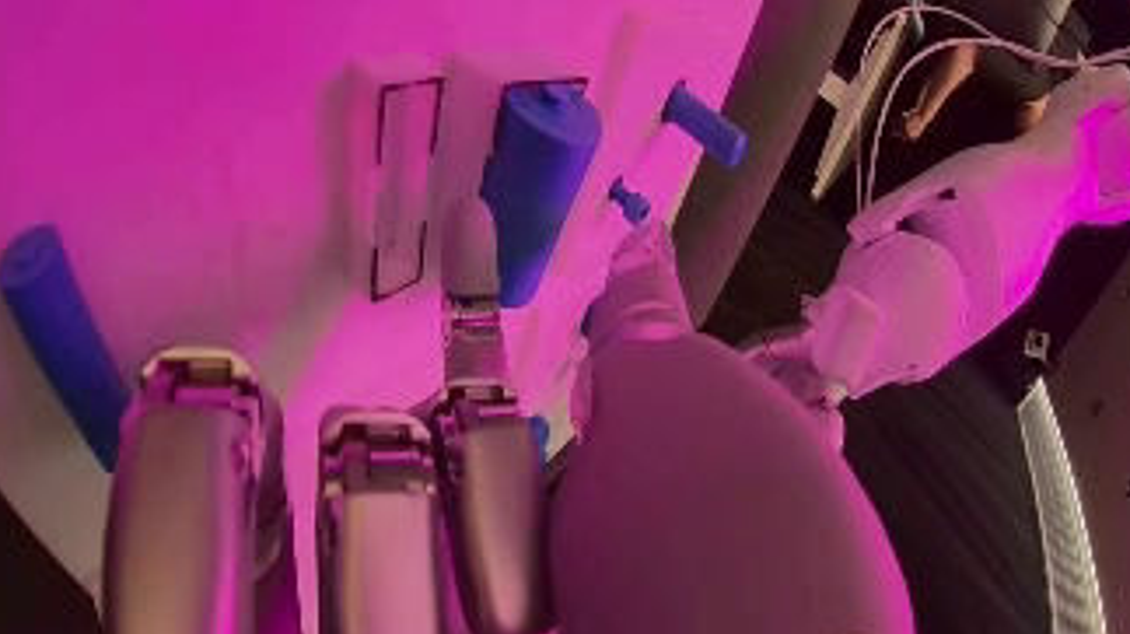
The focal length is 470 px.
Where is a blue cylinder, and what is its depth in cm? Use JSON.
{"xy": [547, 134], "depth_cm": 12.4}
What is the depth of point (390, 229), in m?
0.13
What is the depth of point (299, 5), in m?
0.08
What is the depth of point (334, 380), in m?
0.15
